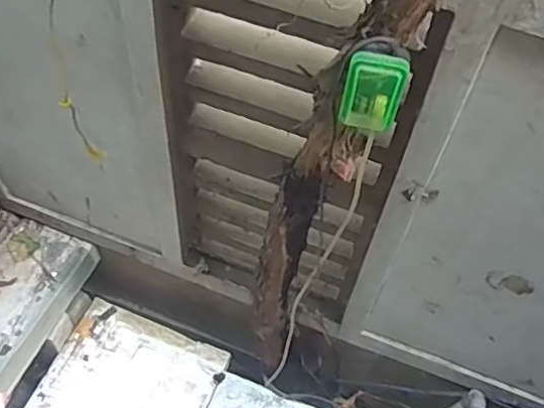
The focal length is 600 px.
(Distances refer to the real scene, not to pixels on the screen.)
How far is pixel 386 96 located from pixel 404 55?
0.146ft

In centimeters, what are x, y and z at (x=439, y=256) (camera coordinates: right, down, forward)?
(27.5, 8.6, 98.7)

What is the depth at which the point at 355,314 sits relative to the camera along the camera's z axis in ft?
3.990

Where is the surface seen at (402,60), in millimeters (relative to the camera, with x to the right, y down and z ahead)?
(129, -141, 610)

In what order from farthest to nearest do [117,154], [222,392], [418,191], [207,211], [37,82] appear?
[222,392] → [207,211] → [117,154] → [37,82] → [418,191]

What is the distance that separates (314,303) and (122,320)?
19.03 inches

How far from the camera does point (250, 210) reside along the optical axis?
1.157m

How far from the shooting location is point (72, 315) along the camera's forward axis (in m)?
1.407

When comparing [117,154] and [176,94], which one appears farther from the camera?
[117,154]

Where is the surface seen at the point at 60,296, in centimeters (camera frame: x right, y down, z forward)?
(-47.7, 20.9, 134.7)

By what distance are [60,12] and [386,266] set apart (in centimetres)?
65.4

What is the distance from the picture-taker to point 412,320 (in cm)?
117.0

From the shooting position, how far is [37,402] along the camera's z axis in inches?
51.67

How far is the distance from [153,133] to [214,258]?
0.393 meters

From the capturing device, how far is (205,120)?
99.5cm

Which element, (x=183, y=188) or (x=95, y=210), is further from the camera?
(x=95, y=210)

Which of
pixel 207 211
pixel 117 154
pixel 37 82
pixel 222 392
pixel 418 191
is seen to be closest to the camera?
pixel 418 191

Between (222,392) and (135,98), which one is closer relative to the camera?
(135,98)

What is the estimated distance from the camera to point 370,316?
1.204 m

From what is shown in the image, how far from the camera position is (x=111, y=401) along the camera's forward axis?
4.376 feet

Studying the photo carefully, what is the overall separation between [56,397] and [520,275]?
3.302 ft

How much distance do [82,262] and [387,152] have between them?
2.699 feet

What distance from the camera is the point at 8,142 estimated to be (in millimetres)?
1244
